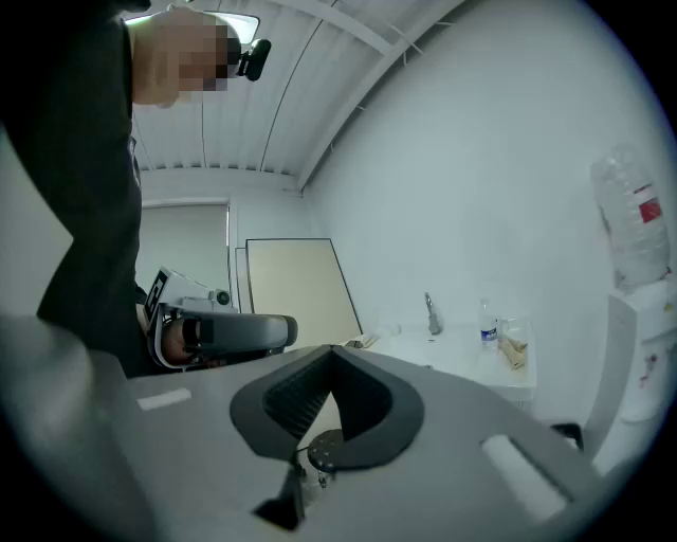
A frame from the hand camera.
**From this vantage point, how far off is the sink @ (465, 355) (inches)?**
21.8 in

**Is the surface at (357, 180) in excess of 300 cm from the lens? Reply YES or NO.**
NO

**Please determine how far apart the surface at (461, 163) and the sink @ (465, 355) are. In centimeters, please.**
98.6 cm

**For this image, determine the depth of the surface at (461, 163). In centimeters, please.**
65.7 cm

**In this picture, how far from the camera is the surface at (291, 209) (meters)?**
2.087 m

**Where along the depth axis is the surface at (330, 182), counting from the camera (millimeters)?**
1751 mm

